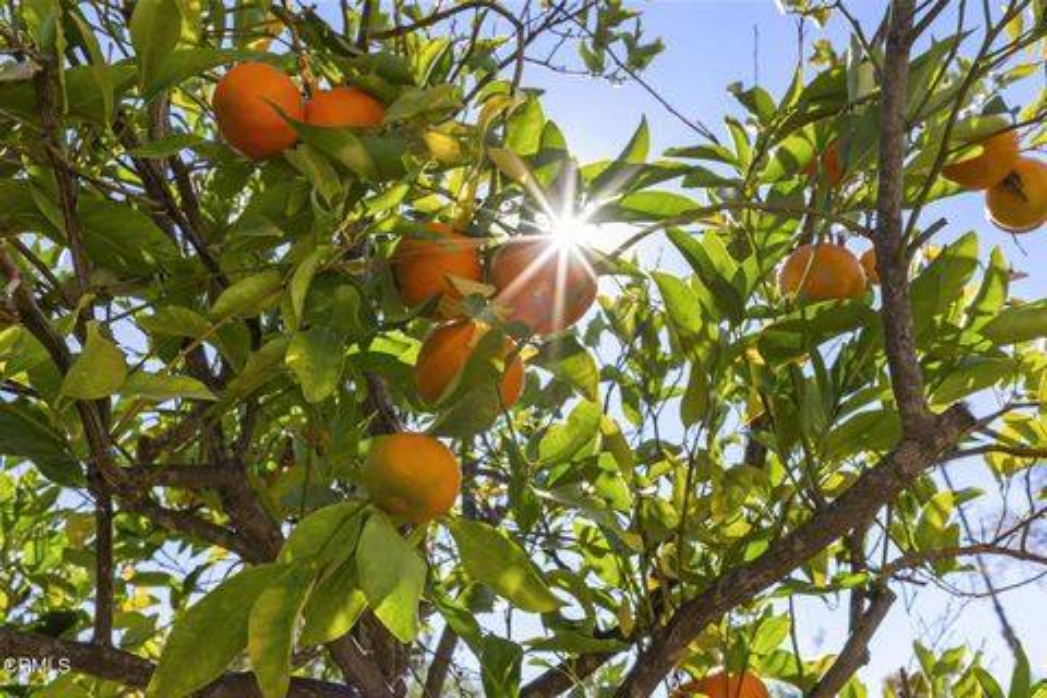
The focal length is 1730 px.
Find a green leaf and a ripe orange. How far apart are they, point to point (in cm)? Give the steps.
Green leaf: at (391, 576), depth ≈ 105.6 cm
Ripe orange: at (544, 284), depth ≈ 123.4 cm
Gap in the image plane ≈ 20.8 cm
Depth gap = 123.4 - 105.6 = 17.8 cm
Straight-line distance = √(gap in the image plane² + depth gap²) = √(20.8² + 17.8²) = 27.4 cm
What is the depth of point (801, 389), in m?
1.382
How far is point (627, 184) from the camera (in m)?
1.290
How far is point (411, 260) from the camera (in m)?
1.271
